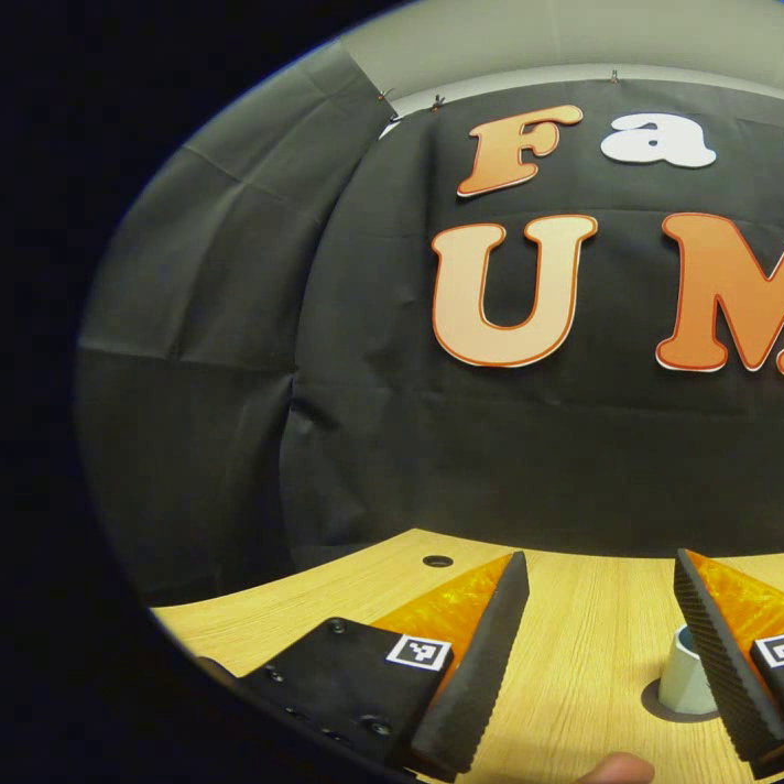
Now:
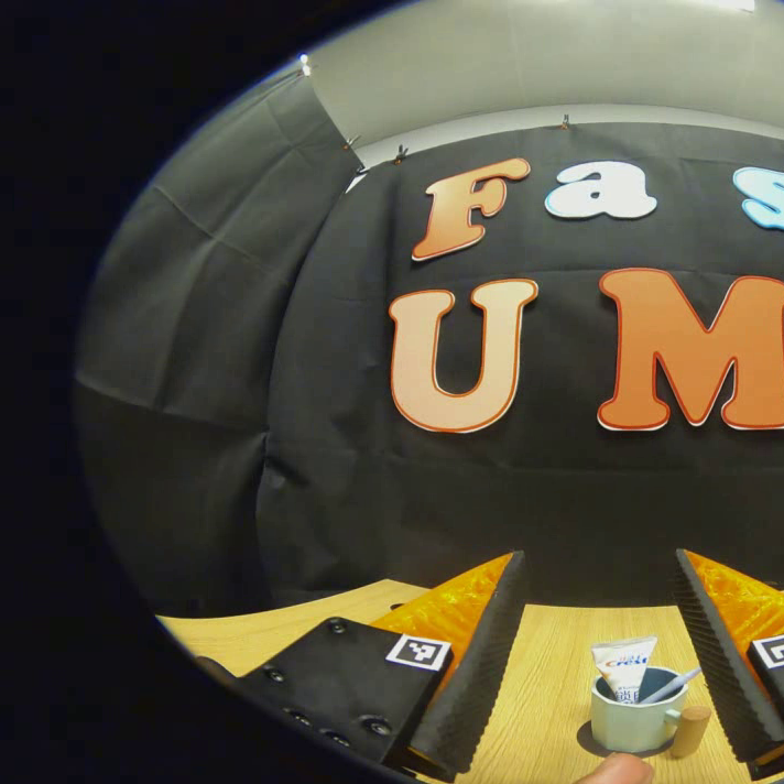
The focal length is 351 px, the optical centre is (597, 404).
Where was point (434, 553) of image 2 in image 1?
[469, 497]
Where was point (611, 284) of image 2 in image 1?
[674, 226]
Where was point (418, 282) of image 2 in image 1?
[465, 217]
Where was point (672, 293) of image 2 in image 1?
[734, 240]
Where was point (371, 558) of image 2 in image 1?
[401, 505]
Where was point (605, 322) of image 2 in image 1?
[666, 261]
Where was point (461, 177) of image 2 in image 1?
[509, 121]
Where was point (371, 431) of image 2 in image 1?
[408, 367]
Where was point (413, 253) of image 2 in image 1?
[458, 189]
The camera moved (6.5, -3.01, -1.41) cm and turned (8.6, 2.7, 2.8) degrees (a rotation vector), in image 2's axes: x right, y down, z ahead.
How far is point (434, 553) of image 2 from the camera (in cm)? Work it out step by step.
Same point in image 1: (469, 497)
Lens distortion: too large to triangulate
Depth ≈ 57.7 cm
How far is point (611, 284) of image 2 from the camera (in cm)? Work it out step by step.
Same point in image 1: (674, 226)
Lens distortion: too large to triangulate
Depth ≈ 60.2 cm
